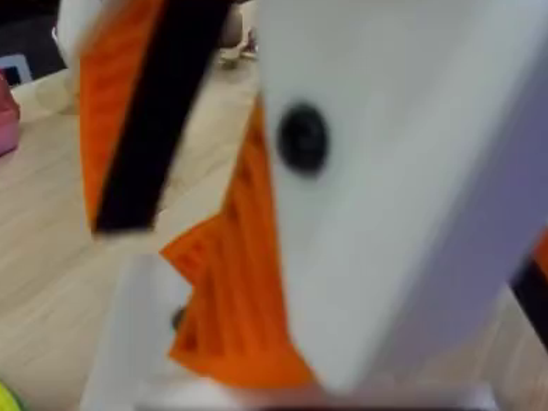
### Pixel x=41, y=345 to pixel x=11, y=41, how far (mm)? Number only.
3193

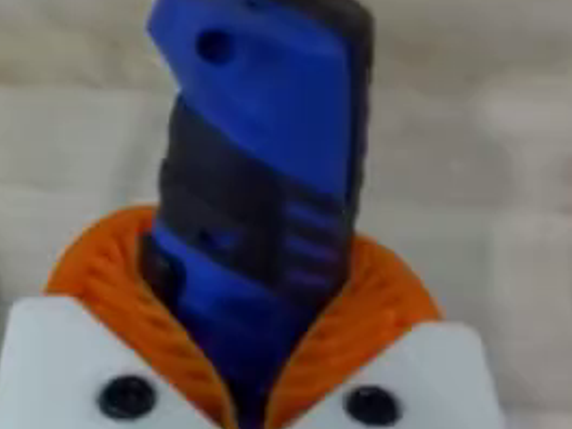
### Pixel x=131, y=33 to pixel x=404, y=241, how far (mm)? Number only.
156

